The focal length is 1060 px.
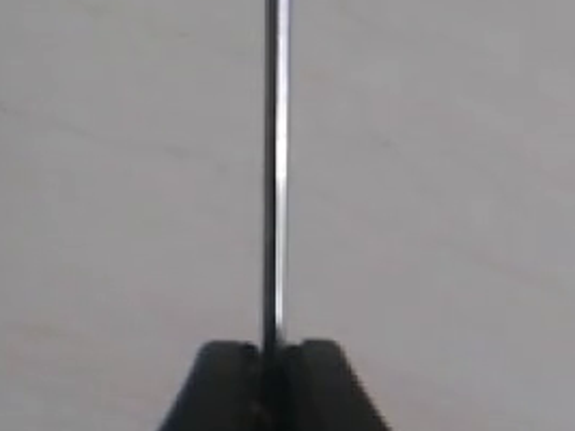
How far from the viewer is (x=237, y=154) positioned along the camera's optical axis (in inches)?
6.88

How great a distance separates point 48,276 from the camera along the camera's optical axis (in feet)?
0.58

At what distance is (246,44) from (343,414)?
3.41 inches

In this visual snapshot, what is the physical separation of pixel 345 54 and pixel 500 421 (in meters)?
0.07

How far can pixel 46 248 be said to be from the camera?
17.5cm

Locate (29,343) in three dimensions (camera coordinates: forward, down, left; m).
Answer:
(0.178, 0.021, 0.043)

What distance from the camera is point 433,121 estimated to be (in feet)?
0.58

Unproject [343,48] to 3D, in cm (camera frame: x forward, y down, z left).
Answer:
(17.3, -2.7, -0.9)

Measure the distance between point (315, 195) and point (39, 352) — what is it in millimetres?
53

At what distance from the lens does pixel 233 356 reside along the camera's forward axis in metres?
0.11

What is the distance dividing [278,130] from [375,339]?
0.128ft

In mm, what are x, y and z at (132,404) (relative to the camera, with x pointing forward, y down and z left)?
(180, 31, 26)

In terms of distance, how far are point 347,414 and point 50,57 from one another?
0.09 m

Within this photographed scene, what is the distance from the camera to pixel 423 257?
0.18m

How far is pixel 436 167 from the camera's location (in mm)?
177

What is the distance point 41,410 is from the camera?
0.589 feet

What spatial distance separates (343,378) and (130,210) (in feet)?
0.25

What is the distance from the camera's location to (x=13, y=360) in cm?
17.8
